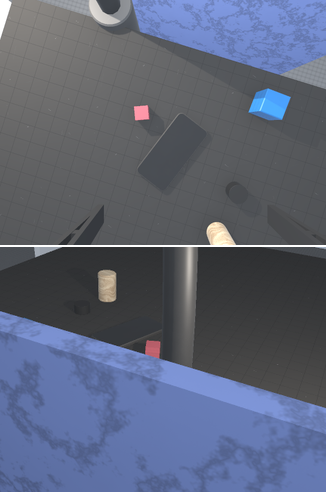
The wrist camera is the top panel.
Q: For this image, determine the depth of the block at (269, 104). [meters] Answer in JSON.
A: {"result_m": 0.326}
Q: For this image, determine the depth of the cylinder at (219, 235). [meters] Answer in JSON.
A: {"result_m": 0.329}
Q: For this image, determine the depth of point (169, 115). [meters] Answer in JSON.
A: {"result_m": 0.373}
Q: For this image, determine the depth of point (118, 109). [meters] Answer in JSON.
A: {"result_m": 0.374}
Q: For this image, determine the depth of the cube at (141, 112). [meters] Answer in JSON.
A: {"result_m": 0.346}
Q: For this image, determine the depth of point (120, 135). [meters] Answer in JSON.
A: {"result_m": 0.374}
